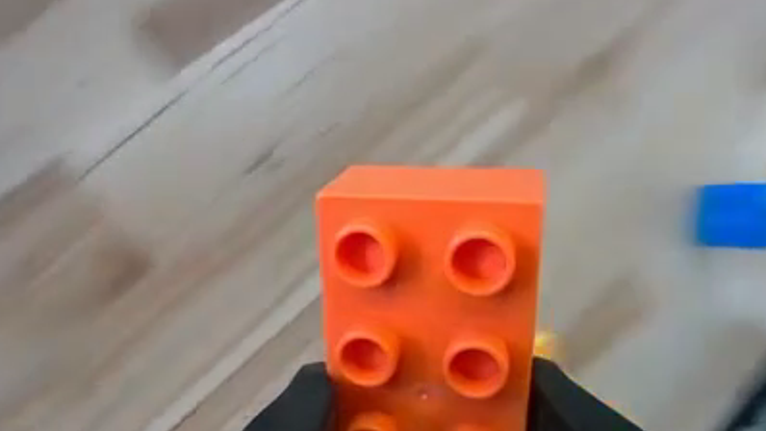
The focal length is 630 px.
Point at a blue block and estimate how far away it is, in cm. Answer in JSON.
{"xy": [740, 208], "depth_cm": 30.1}
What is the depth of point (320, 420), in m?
0.085
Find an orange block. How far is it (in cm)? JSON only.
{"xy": [428, 228], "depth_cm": 8.7}
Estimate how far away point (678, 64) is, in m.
0.293
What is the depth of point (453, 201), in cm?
8.5
